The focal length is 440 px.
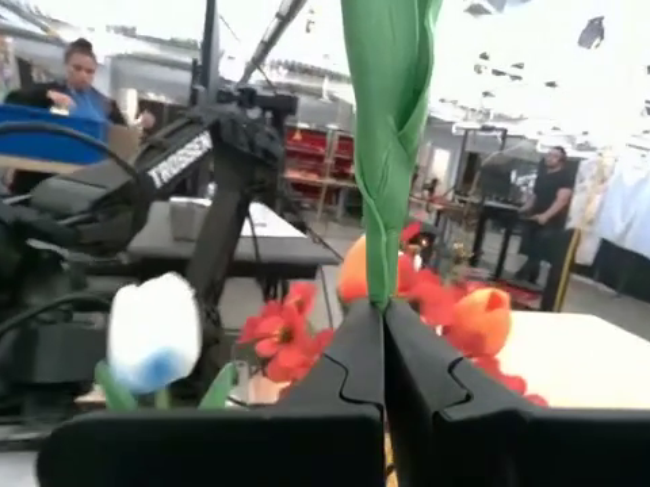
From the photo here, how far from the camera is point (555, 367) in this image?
2.981ft

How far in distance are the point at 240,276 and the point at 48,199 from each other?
0.643 metres

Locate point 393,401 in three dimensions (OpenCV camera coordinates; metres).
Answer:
(0.013, 0.031, 0.085)

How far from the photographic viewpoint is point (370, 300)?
0.336ft

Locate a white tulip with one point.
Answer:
[153,332]

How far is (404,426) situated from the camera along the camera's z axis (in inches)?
3.09

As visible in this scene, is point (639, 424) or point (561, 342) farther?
point (561, 342)

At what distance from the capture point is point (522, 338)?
103.2cm

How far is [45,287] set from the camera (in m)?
0.306

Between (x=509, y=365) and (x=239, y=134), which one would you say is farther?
(x=509, y=365)

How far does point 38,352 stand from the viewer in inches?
10.81

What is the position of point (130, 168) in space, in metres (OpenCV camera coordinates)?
(-0.165, -0.064, 0.378)

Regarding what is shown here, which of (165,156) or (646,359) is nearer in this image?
(165,156)

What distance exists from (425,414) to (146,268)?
87.3 centimetres

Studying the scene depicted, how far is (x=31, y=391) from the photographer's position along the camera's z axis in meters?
0.277

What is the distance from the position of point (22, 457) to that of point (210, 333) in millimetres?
236

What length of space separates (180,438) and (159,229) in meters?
0.970

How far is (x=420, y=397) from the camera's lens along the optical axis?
68 millimetres
